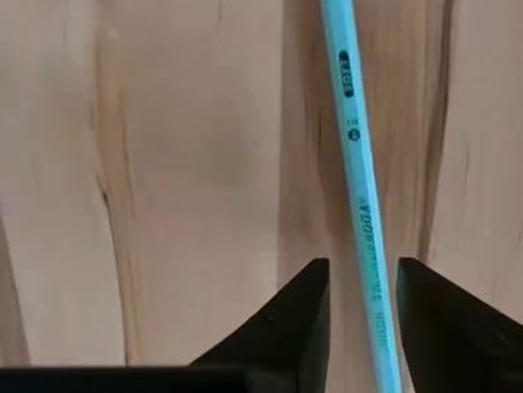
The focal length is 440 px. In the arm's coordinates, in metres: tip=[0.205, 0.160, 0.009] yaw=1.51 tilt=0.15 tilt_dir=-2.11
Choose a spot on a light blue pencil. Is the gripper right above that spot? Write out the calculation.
Light blue pencil: at (356, 189)
Going straight down, the gripper lands at: (371, 254)
Error right in the image ≈ -0.005 m
Error up in the image ≈ 0.020 m
Image right, in the arm's axes = (cos(yaw), sin(yaw)) = (cos(1.51), sin(1.51)) = (0.061, 0.998)
Image up, in the arm's axes = (-sin(yaw), cos(yaw)) = (-0.998, 0.061)
Move = error right · image right + error up · image up = -0.005 · (0.061, 0.998) + 0.020 · (-0.998, 0.061) = (-0.020, -0.004) m
Target = tip + move = (0.205, 0.160) + (-0.020, -0.004) = (0.185, 0.156) m
Distance to move = √((-0.020)² + (-0.004)²) = 0.02040 m
Lined up (within 0.02 m)? 0.02040 ≥ 0.02, so no
